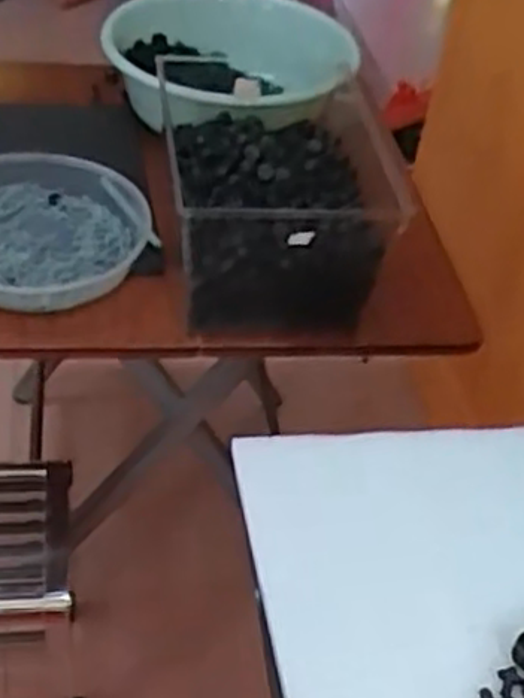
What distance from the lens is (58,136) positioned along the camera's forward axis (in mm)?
1244

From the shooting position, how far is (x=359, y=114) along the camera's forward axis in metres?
1.145

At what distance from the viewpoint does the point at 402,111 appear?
1.987 meters

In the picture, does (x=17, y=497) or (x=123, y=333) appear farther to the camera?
(x=17, y=497)

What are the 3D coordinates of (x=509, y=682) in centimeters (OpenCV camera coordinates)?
(10.7, 14.5, 41.4)

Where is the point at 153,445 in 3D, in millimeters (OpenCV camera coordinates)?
(-132, 116, 1144)

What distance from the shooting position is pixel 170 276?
1.020 m

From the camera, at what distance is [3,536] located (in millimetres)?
1012

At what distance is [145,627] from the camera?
4.220 ft

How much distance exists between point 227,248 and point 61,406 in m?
0.858

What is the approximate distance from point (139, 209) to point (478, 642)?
699 millimetres

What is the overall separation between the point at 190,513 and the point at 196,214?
0.574 metres

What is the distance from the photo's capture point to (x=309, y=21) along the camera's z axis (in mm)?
1278

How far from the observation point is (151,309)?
3.166ft

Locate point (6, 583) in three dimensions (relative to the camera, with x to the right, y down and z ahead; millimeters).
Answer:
(-266, 244, 966)

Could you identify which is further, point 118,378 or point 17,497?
point 118,378

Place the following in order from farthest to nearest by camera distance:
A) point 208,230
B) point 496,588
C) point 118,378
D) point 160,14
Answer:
point 118,378
point 160,14
point 208,230
point 496,588

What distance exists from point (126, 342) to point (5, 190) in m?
0.250

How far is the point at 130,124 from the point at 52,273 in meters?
0.350

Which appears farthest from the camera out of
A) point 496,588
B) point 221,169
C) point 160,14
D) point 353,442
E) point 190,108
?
point 160,14

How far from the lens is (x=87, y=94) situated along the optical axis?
4.385 feet

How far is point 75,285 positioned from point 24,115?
1.397ft

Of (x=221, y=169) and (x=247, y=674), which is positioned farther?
(x=247, y=674)
